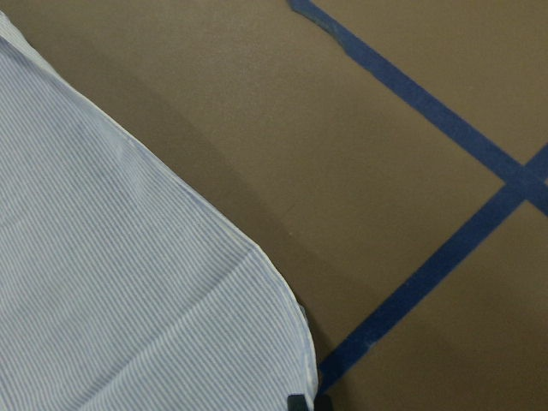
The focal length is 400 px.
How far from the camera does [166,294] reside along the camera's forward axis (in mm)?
201

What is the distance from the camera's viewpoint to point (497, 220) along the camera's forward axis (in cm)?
16.8

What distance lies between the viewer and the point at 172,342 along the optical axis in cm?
19.4

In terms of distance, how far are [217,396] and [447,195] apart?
5.49 inches

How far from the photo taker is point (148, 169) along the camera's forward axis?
0.22 meters

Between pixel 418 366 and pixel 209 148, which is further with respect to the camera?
pixel 209 148

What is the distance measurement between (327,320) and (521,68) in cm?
14.2

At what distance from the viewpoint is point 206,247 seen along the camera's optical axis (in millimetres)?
200

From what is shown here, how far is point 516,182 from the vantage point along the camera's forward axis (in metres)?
0.17

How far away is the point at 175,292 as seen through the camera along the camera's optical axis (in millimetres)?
200

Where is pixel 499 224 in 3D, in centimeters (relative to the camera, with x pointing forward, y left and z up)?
(16.7, -9.5, -0.9)

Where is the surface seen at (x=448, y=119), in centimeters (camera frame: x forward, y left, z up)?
(18.1, -7.9, 3.9)

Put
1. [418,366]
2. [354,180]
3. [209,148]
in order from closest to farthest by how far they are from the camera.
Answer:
[418,366] < [354,180] < [209,148]

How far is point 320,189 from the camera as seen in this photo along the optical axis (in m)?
0.19

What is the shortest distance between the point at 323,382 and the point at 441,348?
5.3cm

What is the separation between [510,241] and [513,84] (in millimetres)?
71

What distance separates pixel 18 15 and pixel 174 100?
0.14m

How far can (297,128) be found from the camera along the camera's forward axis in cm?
20.0

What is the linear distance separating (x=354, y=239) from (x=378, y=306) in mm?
31

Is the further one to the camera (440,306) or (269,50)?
(269,50)

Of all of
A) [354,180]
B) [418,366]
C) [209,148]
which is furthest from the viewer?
[209,148]

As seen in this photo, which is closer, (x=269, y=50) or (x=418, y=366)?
(x=418, y=366)

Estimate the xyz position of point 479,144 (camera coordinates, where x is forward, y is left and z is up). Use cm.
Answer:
(17.5, -9.1, 2.7)
